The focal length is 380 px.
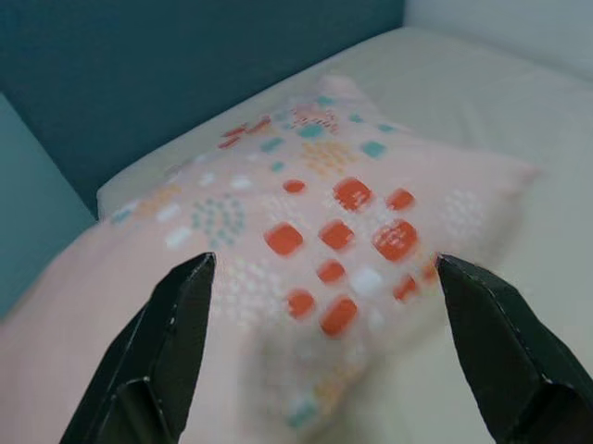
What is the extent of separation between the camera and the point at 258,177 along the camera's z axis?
1.116ft

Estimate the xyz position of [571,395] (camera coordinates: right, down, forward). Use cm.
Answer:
(4.8, 3.1, 6.5)

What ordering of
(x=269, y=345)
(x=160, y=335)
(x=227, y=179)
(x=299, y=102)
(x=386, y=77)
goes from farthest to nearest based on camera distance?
(x=386, y=77) > (x=299, y=102) > (x=227, y=179) > (x=269, y=345) > (x=160, y=335)

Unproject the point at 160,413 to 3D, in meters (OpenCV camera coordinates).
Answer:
(-0.026, 0.038, 0.072)

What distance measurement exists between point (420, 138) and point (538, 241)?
0.201 metres

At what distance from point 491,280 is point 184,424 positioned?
0.259ft

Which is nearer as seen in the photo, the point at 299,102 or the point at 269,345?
the point at 269,345

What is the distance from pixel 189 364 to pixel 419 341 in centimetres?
33.0

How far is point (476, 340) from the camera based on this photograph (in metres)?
0.090

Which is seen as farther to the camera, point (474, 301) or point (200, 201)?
point (200, 201)

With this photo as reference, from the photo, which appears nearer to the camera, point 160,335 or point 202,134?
point 160,335

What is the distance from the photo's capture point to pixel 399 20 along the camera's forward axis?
91.4 cm

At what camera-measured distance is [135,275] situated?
0.298 meters

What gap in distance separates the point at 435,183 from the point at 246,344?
218 mm

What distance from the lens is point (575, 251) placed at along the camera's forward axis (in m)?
0.424

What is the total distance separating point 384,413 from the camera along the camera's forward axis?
1.087ft

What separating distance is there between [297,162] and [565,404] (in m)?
0.297

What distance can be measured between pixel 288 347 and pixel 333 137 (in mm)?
206

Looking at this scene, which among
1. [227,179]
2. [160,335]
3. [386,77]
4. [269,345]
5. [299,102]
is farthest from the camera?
[386,77]

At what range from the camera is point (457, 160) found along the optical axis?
365mm

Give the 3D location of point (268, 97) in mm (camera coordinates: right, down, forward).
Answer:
(-63, -257, 814)

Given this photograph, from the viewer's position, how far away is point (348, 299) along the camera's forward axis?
28.9 centimetres

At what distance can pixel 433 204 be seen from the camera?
337 mm
